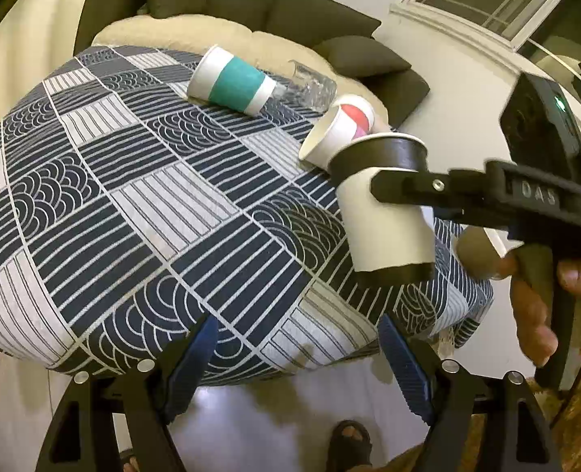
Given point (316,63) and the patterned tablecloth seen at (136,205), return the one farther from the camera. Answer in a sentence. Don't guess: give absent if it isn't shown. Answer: Between point (316,63) and the patterned tablecloth seen at (136,205), the one lying at greater depth is point (316,63).
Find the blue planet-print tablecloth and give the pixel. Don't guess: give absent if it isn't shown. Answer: absent
